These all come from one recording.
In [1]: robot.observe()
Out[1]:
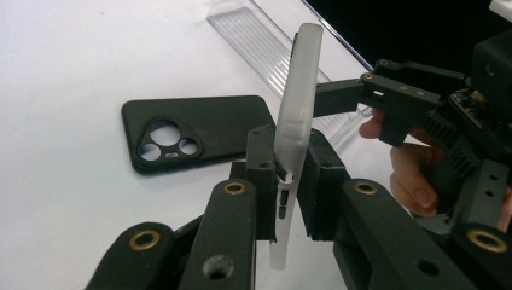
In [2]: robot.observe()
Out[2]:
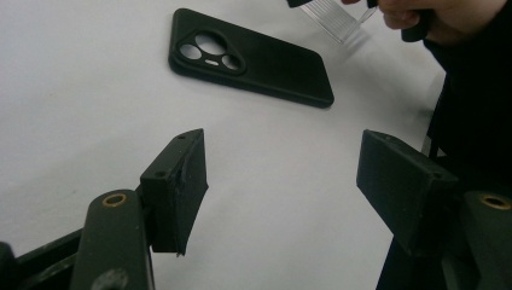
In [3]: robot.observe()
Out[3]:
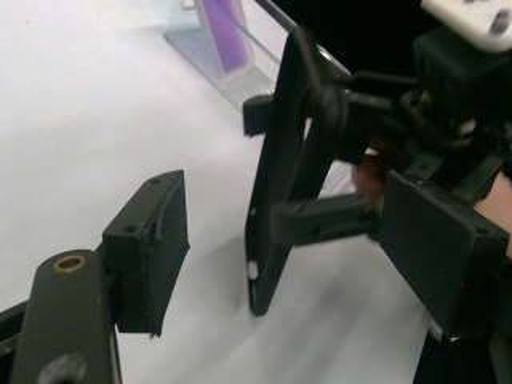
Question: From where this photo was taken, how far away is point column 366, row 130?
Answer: Close to 20.7cm.

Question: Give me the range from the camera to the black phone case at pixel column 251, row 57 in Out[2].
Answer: That's 24.8cm.

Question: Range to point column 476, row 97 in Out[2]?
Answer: The depth is 30.2cm.

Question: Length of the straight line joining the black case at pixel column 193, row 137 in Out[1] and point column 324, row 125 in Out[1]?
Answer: Approximately 19.0cm.

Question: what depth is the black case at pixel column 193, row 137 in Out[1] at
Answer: Depth: 26.0cm.

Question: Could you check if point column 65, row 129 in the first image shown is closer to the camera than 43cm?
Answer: yes

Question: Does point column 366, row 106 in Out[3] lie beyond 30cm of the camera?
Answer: no

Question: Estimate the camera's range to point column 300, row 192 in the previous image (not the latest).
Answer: Somewhere near 20.6cm.

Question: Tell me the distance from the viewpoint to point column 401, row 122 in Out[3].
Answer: 18.8cm, roughly.

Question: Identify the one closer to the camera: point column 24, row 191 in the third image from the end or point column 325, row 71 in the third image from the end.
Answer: I'd say point column 24, row 191 in the third image from the end.

